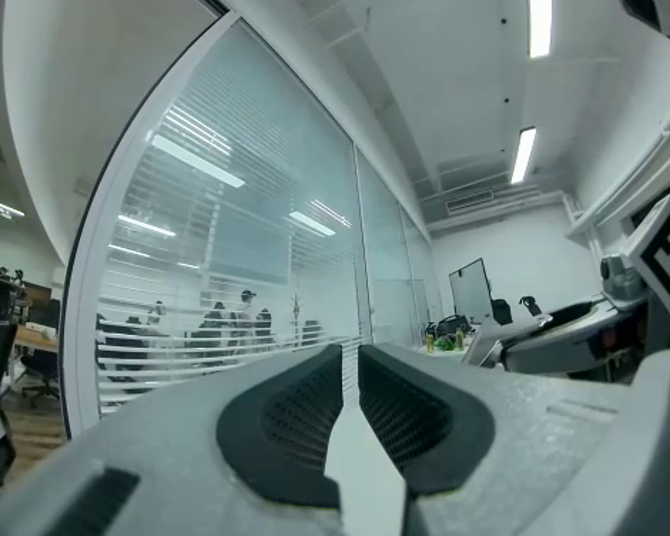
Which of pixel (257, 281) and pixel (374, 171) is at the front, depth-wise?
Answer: Pixel (257, 281), I think.
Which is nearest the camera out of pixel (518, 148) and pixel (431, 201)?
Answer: Pixel (518, 148) sits closer.
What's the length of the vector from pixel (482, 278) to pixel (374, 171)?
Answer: They're about 2.09 m apart.
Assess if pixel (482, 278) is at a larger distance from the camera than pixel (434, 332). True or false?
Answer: true
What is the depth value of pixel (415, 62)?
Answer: Around 1.38 m.
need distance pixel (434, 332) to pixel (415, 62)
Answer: I'd say 2.61 m.
